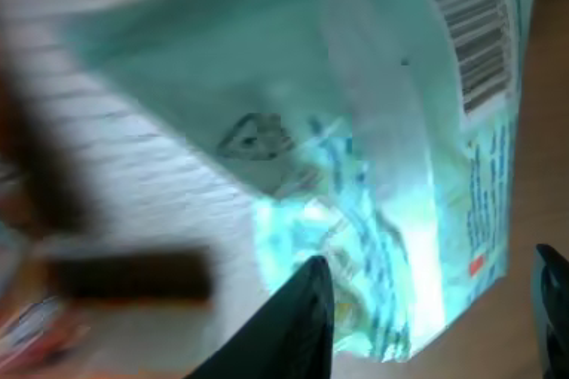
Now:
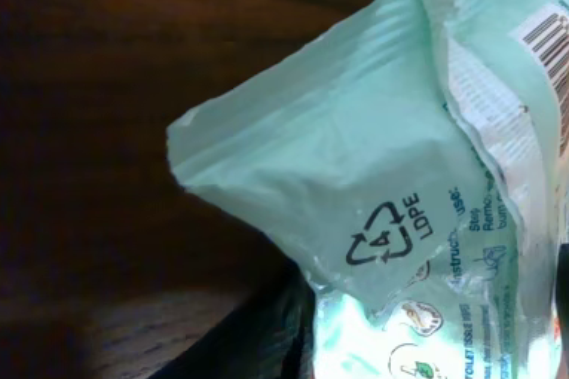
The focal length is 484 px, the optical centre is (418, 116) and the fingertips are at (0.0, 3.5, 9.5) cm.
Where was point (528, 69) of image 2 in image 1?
[425, 25]
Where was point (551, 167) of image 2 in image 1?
[448, 121]
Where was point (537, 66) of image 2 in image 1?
[438, 24]
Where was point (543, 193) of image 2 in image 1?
[423, 144]
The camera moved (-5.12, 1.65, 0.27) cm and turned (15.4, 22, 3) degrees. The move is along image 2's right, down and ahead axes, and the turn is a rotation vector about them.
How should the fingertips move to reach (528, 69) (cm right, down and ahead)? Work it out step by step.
Match in image 1: (425, 25)
Lens distortion: small
With the camera's turn undone = (425, 25) rotated by (-15.4, -22, -3) degrees = (229, 161)
Disparity in x = 229 - 528 = -299 px
Pixels from centre = 229 - 418 = -189 px
Depth = (focal length × move right - pixels from centre × move ahead) / disparity = (484 × (-5.12) - (-189) × 0.27) / (-299) = (-2478.08 - (-51.03)) / (-299) = -2427.05 / (-299) = 8.1 cm
Right of the camera = (x - centre x) × depth / focal length = (528 - 418) × 8.1 / 484 = 1.8 cm
Down from the camera = (y - centre y) × depth / focal length = (69 - 116) × 8.1 / 484 = -0.8 cm
Offset = (right, down, depth) - fingertips = (1.8, -0.8, 8.1) - (0.0, 3.5, 9.5) = (1.8, -4.3, -1.4) cm
Between the fingers? no
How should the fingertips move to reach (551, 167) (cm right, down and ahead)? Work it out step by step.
Match in image 1: (448, 121)
Lens distortion: small
With the camera's turn undone = (448, 121) rotated by (-15.4, -22, -3) degrees = (257, 264)
Disparity in x = 257 - 551 = -294 px
Pixels from centre = 257 - 418 = -161 px
Depth = (focal length × move right - pixels from centre × move ahead) / disparity = (484 × (-5.12) - (-161) × 0.27) / (-294) = (-2478.08 - (-43.47)) / (-294) = -2434.61 / (-294) = 8.3 cm
Right of the camera = (x - centre x) × depth / focal length = (551 - 418) × 8.3 / 484 = 2.3 cm
Down from the camera = (y - centre y) × depth / focal length = (167 - 116) × 8.3 / 484 = 0.9 cm
Offset = (right, down, depth) - fingertips = (2.3, 0.9, 8.3) - (0.0, 3.5, 9.5) = (2.3, -2.6, -1.2) cm
Between the fingers? no
